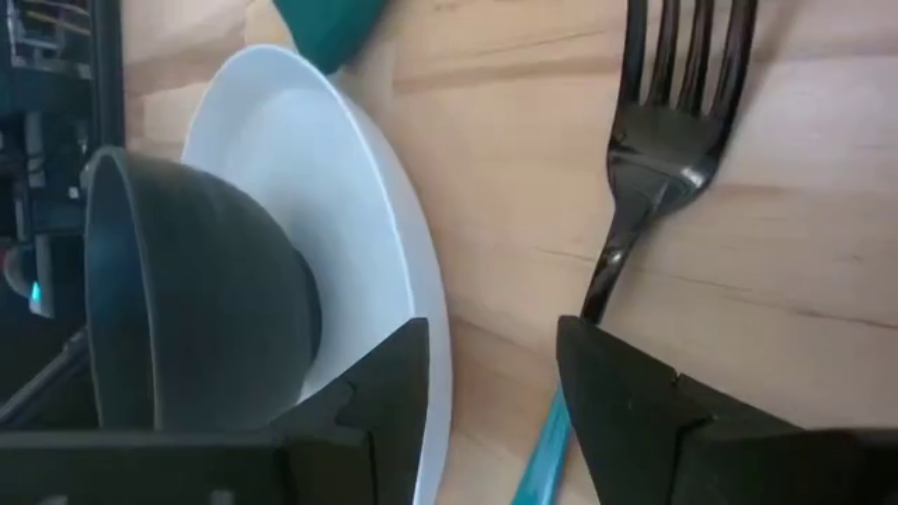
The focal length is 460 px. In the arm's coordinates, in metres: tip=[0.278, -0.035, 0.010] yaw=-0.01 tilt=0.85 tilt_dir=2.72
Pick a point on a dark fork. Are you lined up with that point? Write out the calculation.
Dark fork: pixel (660, 155)
Spot straight below the gripper: (555, 317)
Gap right in the image ≈ 0.031 m
Gap up in the image ≈ 0.041 m
Image right, in the arm's axes = (cos(yaw), sin(yaw)) = (cos(-0.01), sin(-0.01)) = (1.000, -0.010)
Image up, in the arm's axes = (-sin(yaw), cos(yaw)) = (0.010, 1.000)
Move = gap right * image right + gap up * image up = 0.031 * (1.000, -0.010) + 0.041 * (0.010, 1.000) = (0.031, 0.041) m
Goal = tip + move = (0.278, -0.035) + (0.031, 0.041) = (0.309, 0.006) m
Length of the move = sqrt(0.031^2 + 0.041^2) = 0.051 m
Lined up (within 0.02 m)? 0.051 >= 0.02, so no
